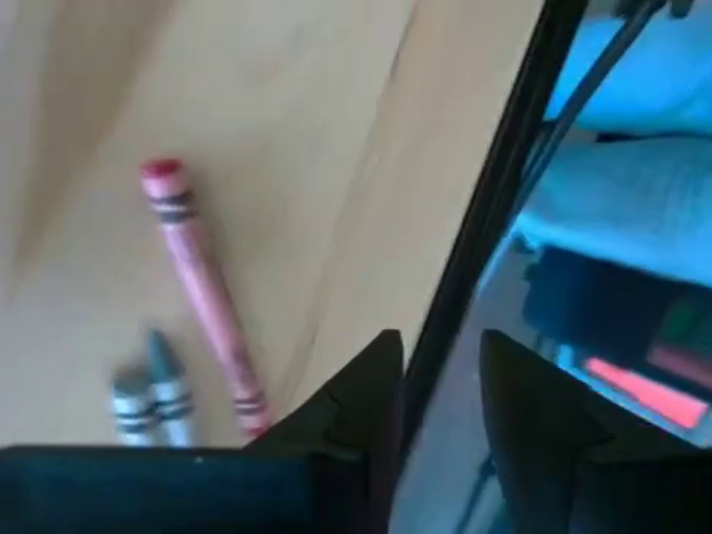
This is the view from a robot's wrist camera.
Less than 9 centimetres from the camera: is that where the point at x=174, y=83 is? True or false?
false
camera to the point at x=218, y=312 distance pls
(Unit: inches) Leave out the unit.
5.4
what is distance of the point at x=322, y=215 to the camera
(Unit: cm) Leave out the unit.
14.6
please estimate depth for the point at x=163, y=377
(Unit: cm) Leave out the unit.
13.4
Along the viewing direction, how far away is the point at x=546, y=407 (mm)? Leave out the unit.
67
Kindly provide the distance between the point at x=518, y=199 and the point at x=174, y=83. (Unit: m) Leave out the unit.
0.131
